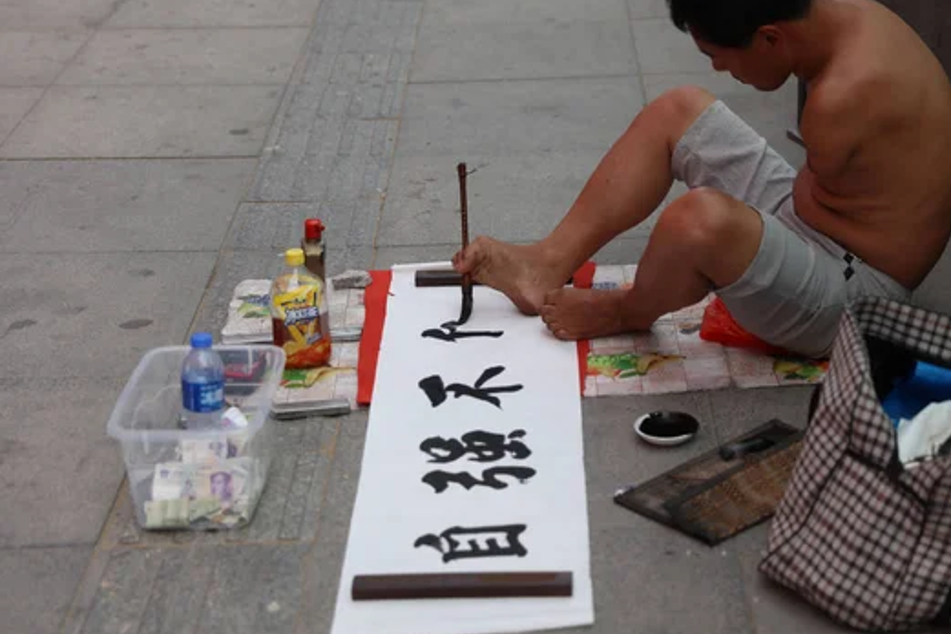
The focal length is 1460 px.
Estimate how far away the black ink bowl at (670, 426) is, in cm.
334.4
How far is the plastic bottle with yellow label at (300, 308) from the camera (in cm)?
359.4
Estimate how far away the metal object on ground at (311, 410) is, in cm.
345.9
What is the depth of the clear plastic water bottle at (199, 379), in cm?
312.5
